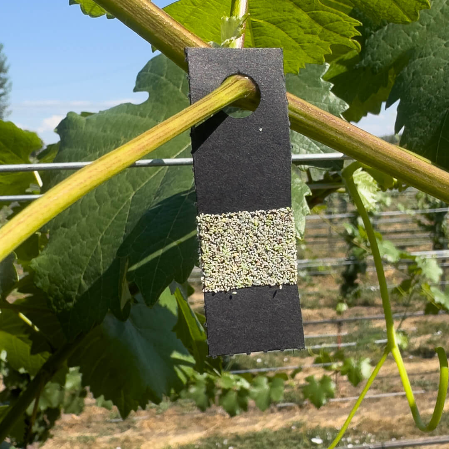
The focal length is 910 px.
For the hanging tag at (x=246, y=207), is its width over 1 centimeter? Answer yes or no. Yes.
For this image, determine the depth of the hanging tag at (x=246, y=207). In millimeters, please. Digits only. 225
